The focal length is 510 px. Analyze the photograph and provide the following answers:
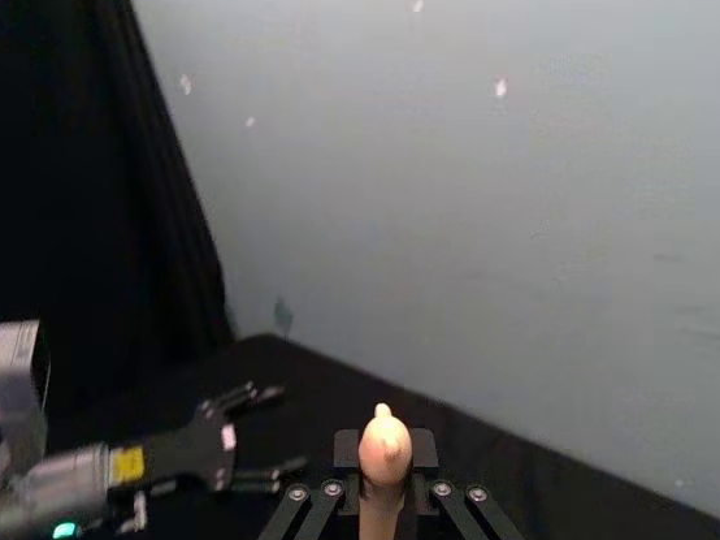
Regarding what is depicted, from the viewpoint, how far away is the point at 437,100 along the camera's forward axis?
1.606 feet

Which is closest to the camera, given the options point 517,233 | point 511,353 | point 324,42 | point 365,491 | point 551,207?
point 365,491

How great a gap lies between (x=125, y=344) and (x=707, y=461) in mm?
916

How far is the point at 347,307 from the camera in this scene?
2.384 ft

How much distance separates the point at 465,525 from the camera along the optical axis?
0.121 m

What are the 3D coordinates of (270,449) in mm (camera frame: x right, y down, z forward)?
(-107, 216, 610)

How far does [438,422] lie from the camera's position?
591 mm

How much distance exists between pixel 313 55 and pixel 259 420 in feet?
1.512

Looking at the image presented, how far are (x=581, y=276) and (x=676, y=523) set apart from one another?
21.4 centimetres

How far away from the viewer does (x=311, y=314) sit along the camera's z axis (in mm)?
812

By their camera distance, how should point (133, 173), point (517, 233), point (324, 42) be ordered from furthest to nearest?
point (133, 173), point (324, 42), point (517, 233)

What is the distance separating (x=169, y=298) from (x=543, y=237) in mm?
773

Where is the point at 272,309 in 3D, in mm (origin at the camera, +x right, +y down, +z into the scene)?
(-155, 69, 905)

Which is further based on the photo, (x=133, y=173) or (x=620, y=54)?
(x=133, y=173)

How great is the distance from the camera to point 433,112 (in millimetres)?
499

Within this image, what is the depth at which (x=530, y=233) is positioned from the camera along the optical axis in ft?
1.521

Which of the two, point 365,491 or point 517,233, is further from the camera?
point 517,233

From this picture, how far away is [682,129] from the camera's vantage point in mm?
346

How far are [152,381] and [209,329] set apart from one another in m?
0.210

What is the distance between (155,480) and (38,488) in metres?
0.077

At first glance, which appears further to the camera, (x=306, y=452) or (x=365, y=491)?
(x=306, y=452)

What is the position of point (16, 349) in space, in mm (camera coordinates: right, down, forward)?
(-197, 45, 289)

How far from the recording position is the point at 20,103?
82.4cm
